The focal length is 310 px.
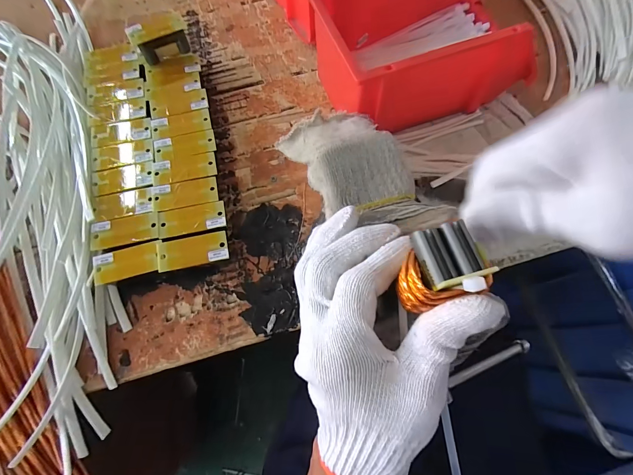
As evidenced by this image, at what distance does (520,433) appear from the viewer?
1.513ft

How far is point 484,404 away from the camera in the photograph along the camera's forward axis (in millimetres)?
493

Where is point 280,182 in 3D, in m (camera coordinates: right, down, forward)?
(-0.044, -0.068, 0.388)

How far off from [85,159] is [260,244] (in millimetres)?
231

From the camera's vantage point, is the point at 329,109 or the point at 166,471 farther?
the point at 166,471

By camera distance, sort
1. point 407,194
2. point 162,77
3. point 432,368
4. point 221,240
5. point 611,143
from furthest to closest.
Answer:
point 162,77, point 221,240, point 407,194, point 432,368, point 611,143

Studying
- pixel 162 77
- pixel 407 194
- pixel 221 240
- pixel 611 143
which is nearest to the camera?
pixel 611 143

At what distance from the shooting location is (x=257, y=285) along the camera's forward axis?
0.346 meters

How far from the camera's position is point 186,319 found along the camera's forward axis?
0.335 m

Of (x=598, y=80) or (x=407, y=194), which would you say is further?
(x=598, y=80)

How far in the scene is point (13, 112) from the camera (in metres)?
0.409

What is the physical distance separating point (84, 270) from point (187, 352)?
13.7 cm

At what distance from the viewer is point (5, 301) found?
32.2 cm

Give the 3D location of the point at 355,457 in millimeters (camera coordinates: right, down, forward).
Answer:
(23, 127, 181)

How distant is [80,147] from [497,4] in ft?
2.141

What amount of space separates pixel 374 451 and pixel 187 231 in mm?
262

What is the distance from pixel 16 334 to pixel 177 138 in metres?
0.261

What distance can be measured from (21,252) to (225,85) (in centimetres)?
32.3

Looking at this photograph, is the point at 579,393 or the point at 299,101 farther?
the point at 579,393

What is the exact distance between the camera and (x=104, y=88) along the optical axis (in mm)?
406

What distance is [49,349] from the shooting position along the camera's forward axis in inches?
12.11

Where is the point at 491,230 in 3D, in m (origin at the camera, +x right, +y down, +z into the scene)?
(0.101, -0.004, 0.180)

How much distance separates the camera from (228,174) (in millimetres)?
393
